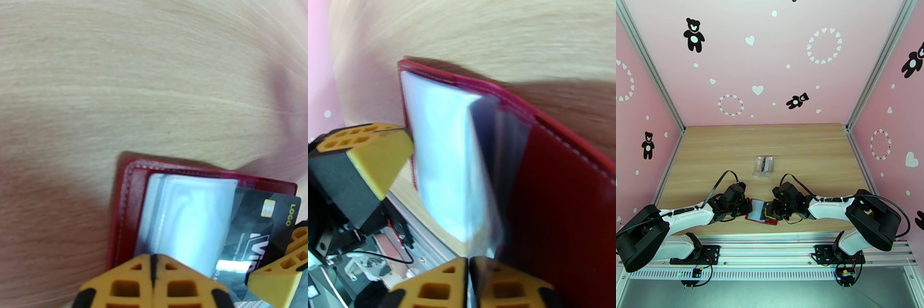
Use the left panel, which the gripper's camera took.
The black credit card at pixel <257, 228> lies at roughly 115 millimeters from the camera.
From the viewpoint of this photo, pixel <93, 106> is 77 millimeters away.
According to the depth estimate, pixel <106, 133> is 81 millimeters from the camera.
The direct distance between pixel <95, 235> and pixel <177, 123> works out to 62 millimeters.
